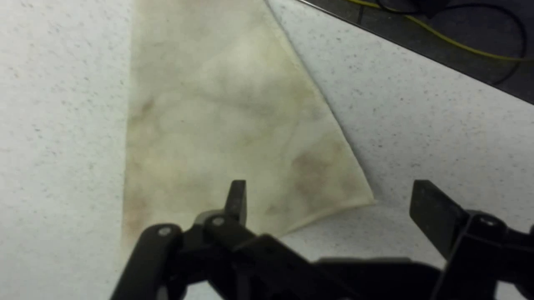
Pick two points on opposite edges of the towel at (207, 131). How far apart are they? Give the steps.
Physical span ≈ 16.7 cm
Opposite edges: (127, 131), (342, 131)
Apparent span = 342 - 127 = 215 px
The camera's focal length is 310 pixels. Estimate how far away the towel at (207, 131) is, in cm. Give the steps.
Depth = focal length * physical span / apparent span = 310 * 16.7 / 215 = 24.1 cm
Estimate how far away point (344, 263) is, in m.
0.096
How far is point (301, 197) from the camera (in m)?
0.250
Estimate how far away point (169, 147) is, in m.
0.244
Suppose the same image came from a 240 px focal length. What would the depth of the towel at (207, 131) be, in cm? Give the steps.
Depth = focal length * physical span / apparent span = 240 * 16.7 / 215 = 18.6 cm
